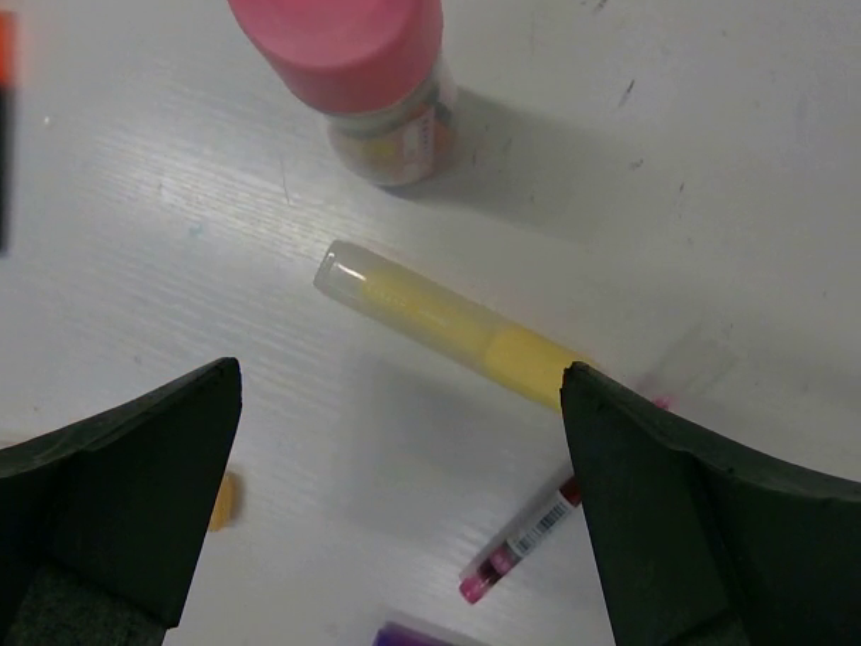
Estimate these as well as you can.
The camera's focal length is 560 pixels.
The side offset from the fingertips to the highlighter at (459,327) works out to 0.8 inches to the right.
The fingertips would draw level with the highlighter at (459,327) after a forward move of 1.9 inches.
